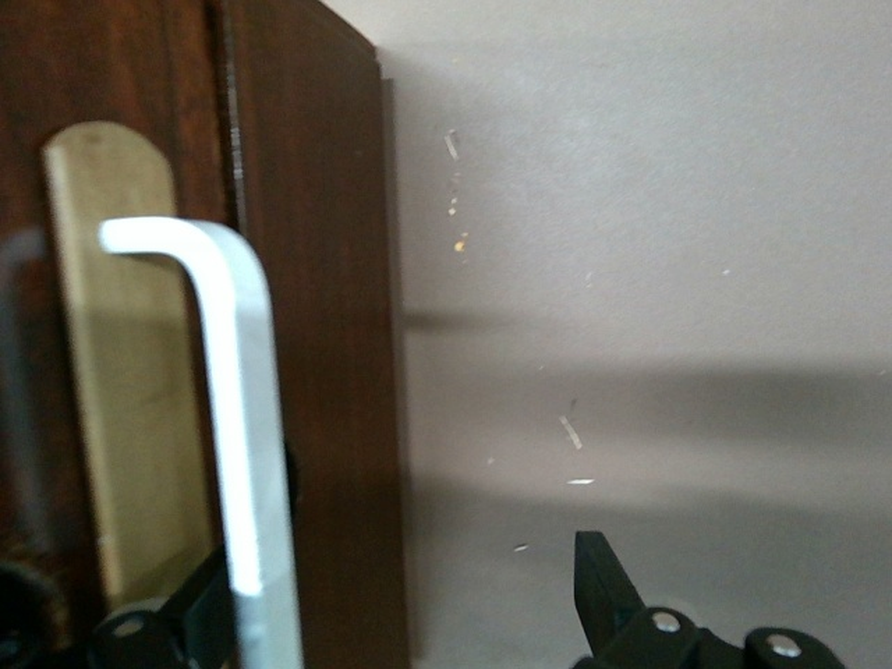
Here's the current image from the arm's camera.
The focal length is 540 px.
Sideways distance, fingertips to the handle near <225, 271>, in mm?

Best guess: 34mm to the left.

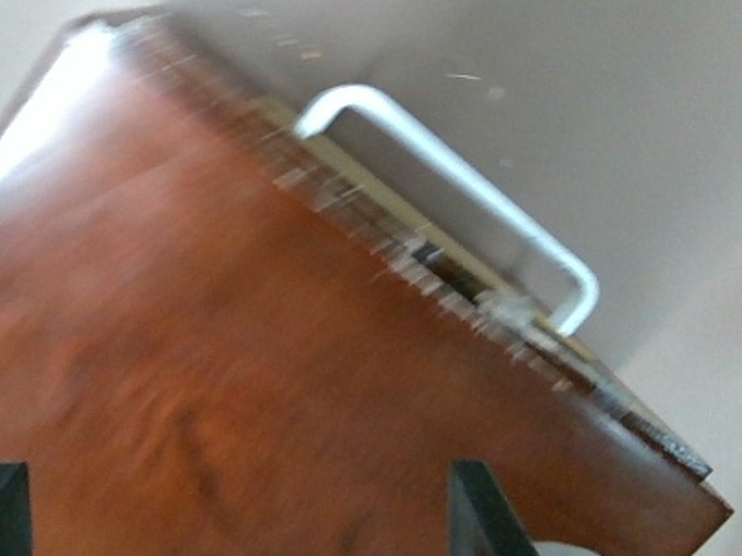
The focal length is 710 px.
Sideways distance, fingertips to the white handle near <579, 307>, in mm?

Best guess: 222mm to the right.

